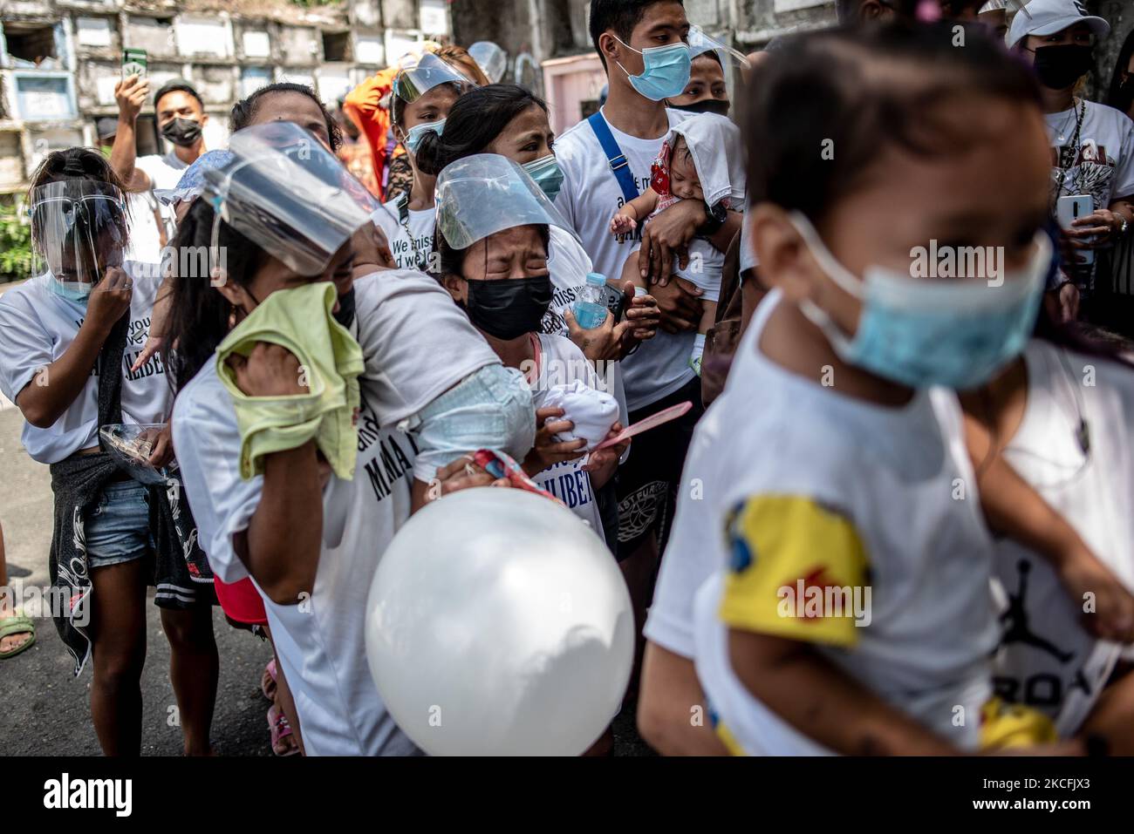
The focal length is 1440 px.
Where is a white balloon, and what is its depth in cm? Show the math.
Location: (500, 628)
Endpoints: (426, 508), (577, 753)
Apparent span = √((577 − 426)² + (753 − 508)²) = 288 px
True span ≈ 28.8 cm
Depth = focal length × true span ÷ apparent span = 1440 × 28.8 ÷ 288 = 144.0 cm
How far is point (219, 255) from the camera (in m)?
1.57
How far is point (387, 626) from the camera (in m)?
1.46
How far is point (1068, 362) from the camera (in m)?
1.23
